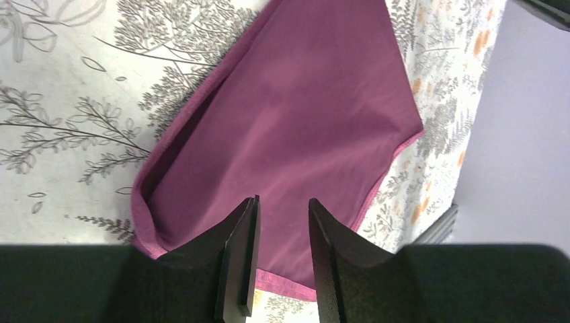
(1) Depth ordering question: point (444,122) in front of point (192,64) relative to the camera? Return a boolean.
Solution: false
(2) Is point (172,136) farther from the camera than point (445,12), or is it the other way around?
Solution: point (445,12)
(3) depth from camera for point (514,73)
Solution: 59.1 cm
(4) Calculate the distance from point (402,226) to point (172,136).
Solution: 41.8 cm
